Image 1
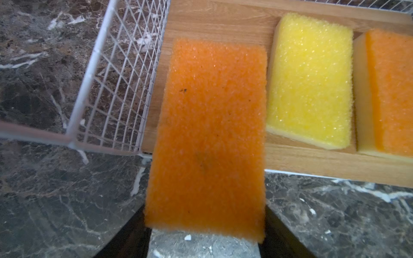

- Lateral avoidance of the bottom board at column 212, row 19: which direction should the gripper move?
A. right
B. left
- B
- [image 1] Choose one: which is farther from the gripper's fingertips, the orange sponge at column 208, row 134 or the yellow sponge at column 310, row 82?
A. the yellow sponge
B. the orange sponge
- A
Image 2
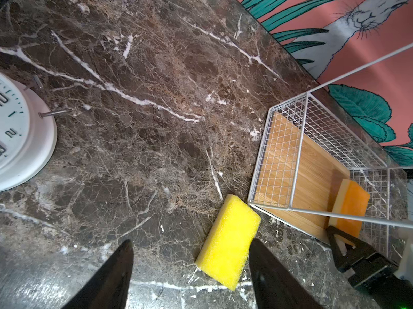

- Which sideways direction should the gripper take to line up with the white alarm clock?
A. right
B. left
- B
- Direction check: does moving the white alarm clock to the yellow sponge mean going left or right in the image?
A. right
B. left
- A
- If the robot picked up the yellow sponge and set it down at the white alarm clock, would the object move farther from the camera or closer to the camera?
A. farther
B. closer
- B
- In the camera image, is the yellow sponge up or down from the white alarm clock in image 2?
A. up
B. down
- B
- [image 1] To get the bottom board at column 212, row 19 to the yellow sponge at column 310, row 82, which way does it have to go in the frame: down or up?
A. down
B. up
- A
